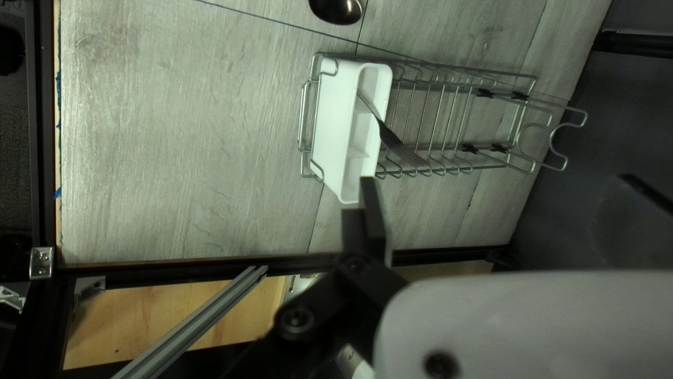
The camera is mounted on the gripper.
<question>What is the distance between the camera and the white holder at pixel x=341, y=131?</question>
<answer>40.9 cm</answer>
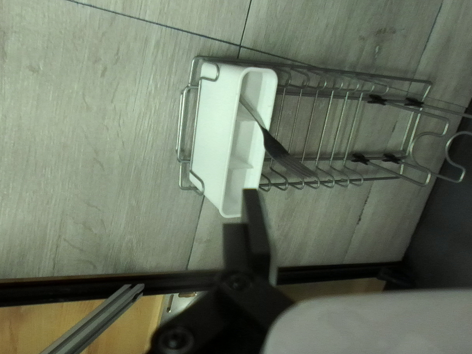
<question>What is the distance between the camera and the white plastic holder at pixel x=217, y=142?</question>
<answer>42.3 cm</answer>
